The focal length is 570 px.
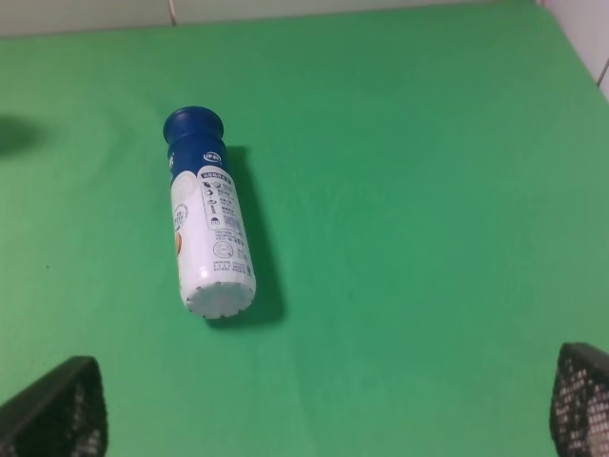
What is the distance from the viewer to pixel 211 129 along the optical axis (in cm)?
44.9

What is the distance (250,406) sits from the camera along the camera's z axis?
369 mm

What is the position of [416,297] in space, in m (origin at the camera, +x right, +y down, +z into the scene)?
(0.083, 0.048, 0.419)

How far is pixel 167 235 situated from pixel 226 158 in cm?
7.6

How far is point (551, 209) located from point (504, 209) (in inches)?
1.48

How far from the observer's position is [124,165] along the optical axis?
0.494 m

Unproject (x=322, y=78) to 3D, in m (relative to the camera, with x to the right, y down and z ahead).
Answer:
(0.019, -0.152, 0.570)

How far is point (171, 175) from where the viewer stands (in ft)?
1.420

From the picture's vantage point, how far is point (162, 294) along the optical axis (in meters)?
0.418

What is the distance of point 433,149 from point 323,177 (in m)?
0.105

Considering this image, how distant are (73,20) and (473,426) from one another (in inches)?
21.48

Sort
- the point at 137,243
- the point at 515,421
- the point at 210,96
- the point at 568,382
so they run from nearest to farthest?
the point at 568,382, the point at 515,421, the point at 137,243, the point at 210,96

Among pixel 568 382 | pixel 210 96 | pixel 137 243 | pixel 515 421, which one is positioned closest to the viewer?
pixel 568 382

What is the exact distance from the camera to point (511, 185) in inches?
19.19

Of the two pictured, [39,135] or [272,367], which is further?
[39,135]

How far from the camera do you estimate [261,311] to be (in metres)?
0.411

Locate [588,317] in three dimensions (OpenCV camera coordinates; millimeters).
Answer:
(202, 60, 410)

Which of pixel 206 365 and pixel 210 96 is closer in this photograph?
pixel 206 365

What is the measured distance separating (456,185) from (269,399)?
241 mm

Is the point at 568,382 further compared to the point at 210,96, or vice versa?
the point at 210,96

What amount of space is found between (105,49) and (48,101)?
0.293ft

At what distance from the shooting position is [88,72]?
57.2 cm

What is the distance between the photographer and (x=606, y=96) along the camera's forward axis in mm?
560
